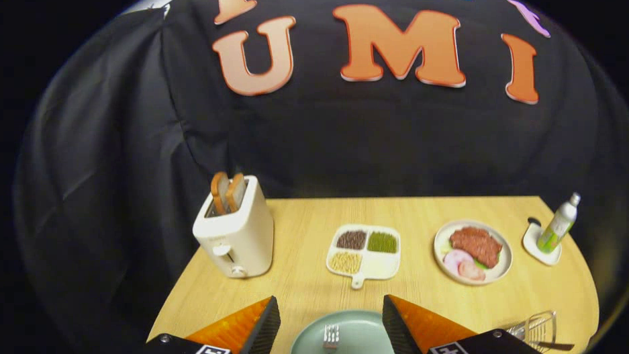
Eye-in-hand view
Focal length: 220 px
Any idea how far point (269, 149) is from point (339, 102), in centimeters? 30.0 cm
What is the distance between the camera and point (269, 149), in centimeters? 75.3 cm
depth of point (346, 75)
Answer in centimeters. 56.0 cm
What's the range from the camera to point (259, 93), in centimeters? 64.3 cm
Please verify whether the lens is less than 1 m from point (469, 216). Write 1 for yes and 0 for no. 1
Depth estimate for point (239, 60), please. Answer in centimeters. 58.3 cm
